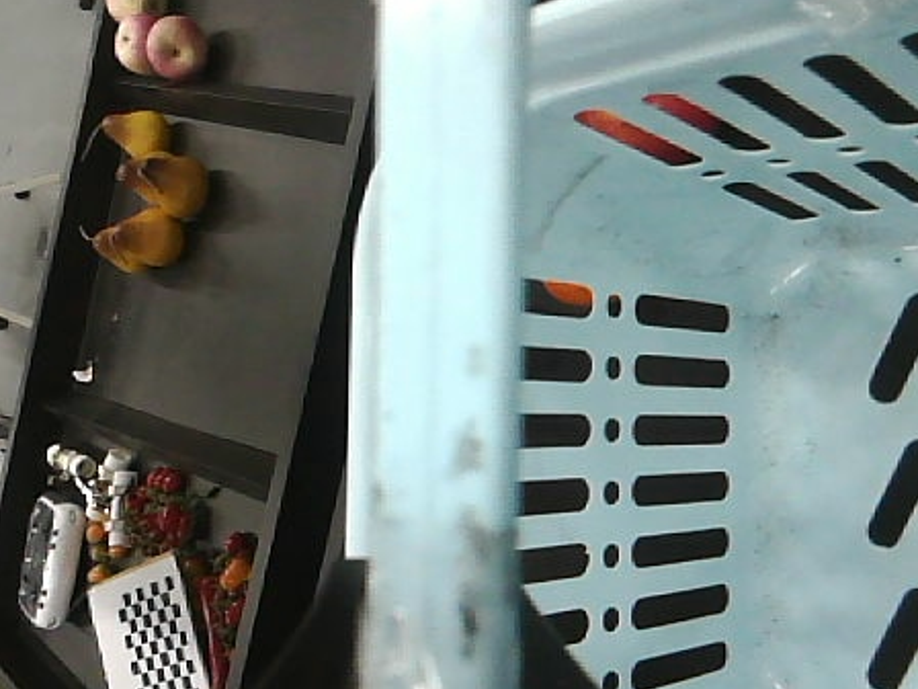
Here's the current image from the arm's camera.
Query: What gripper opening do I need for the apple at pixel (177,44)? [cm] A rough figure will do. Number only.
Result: 8
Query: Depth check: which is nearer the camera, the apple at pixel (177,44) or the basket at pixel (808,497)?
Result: basket
